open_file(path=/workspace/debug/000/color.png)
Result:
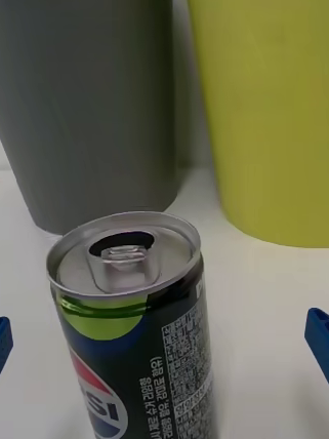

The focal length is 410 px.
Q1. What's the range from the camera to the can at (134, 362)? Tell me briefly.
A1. I'd estimate 0.125 meters.

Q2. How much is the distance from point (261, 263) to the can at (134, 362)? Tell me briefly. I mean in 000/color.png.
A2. roughly 0.193 meters

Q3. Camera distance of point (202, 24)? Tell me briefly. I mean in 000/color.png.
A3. It's about 0.273 meters away.

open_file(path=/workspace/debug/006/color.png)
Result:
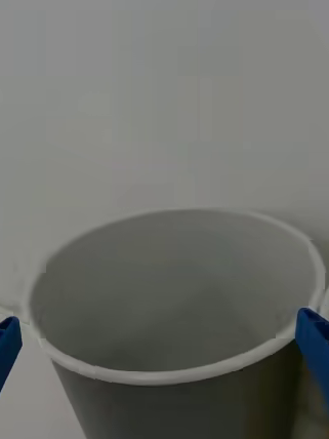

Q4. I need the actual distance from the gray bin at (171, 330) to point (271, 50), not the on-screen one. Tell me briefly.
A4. Around 0.265 meters.

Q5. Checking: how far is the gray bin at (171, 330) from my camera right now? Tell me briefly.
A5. The gray bin at (171, 330) sits about 0.398 meters away.

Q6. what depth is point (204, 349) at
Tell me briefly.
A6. Approximately 0.400 meters.

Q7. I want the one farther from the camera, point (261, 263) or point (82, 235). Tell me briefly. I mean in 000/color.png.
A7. point (261, 263)

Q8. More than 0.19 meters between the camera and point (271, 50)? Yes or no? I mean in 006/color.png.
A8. Yes.

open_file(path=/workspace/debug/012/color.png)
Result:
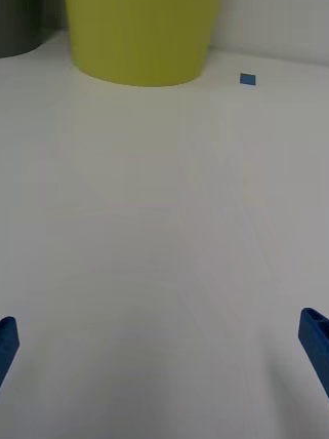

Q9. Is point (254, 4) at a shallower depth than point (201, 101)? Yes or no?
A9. No.

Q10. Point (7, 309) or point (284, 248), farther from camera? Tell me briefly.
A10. Point (284, 248) sits farther back.

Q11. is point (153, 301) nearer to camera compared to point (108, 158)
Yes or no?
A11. Yes.

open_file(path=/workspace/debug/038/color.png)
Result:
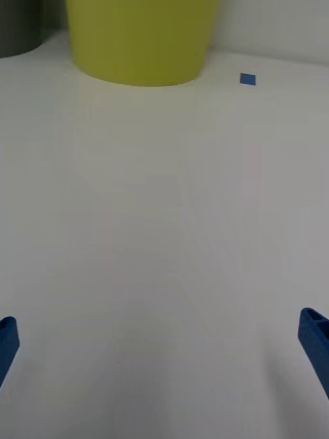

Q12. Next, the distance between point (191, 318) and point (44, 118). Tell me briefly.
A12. roughly 0.235 meters

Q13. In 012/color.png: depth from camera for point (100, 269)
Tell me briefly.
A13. 0.218 meters.

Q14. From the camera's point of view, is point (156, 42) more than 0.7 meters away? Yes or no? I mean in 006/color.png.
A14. No.

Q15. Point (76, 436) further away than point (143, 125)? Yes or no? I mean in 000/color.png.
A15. No.

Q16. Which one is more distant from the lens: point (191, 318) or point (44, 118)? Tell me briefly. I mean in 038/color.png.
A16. That would be point (44, 118).

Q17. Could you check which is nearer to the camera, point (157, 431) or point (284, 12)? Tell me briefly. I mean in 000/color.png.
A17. Point (157, 431) is nearer.

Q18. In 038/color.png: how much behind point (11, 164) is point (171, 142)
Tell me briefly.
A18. Just about 0.052 meters.

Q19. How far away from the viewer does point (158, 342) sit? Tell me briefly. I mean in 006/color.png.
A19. Point (158, 342) sits about 0.397 meters away.

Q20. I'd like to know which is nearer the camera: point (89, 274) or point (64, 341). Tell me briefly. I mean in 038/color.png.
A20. Point (64, 341), I think.

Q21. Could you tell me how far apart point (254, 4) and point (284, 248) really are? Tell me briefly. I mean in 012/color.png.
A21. I get 0.410 meters.

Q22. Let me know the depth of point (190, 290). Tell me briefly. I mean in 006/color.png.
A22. Roughly 0.389 meters from the viewpoint.

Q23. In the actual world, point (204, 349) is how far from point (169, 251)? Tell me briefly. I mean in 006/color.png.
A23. About 0.105 meters.

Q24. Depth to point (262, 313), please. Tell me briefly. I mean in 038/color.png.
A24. The depth is 0.207 meters.

